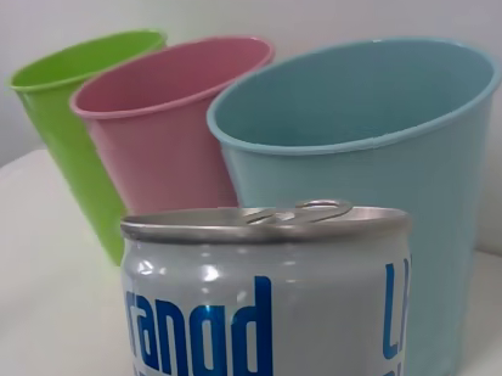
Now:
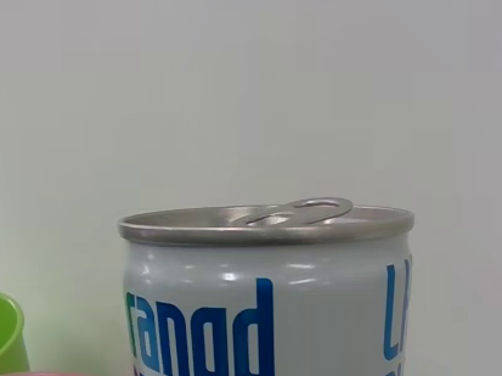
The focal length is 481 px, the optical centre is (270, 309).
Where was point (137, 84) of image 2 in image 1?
out of view
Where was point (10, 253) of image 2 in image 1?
[142, 14]
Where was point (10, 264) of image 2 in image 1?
[143, 25]
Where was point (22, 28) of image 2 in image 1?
out of view
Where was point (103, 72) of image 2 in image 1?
out of view
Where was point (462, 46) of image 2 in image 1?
out of view
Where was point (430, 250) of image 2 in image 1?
out of view
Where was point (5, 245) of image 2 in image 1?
[137, 8]
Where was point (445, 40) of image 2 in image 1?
out of view
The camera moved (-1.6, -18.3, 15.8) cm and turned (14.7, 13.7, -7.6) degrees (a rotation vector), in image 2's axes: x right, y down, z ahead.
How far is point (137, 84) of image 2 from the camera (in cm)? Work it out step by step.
Match in image 1: out of view, so can't triangulate
Estimated depth ≈ 31.1 cm
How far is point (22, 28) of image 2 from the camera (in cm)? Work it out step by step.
Match in image 1: out of view, so can't triangulate
Estimated depth ≈ 34.3 cm
